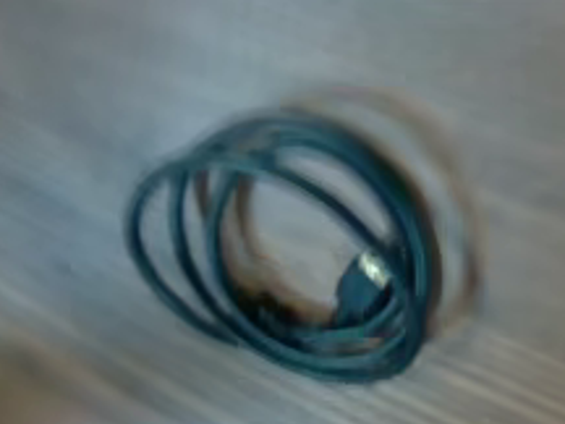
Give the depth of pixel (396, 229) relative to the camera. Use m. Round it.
0.27 m

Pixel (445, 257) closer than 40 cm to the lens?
Yep

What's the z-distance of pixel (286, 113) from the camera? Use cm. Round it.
28 cm

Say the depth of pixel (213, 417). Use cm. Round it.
37 cm

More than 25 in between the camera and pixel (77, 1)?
Nope

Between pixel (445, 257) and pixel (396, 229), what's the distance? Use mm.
18 mm

